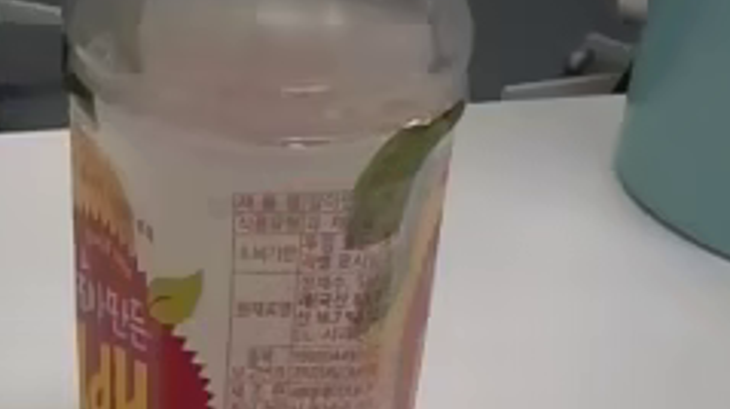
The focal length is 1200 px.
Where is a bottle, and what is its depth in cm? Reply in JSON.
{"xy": [267, 178], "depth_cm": 18.2}
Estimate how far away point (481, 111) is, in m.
0.524
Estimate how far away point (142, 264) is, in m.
0.196
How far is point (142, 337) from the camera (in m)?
0.204
